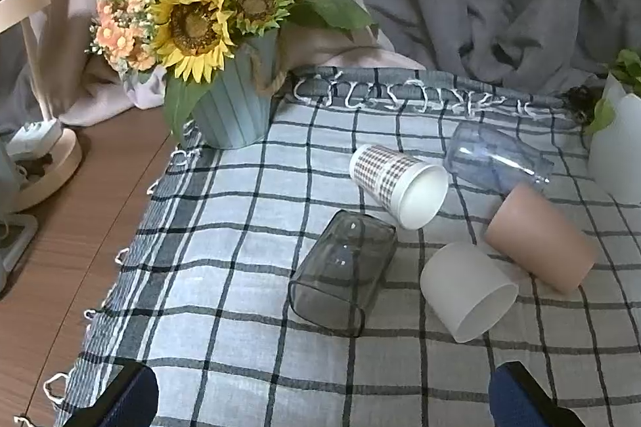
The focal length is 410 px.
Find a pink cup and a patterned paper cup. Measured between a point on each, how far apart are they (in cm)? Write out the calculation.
Pink cup: at (541, 238), depth ≈ 33.4 cm
Patterned paper cup: at (397, 185), depth ≈ 37.9 cm
Difference across the image ≈ 14.0 cm
Depth difference = 37.9 - 33.4 = 4.5 cm
Total distance = √(difference across the image² + depth difference²) = √(14.0² + 4.5²) = 14.7 cm
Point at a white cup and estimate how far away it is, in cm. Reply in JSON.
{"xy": [465, 291], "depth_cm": 29.4}
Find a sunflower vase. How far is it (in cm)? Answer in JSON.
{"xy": [233, 101], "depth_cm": 45.9}
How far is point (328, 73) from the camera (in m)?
0.57
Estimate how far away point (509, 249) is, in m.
0.36
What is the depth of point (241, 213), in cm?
43.5
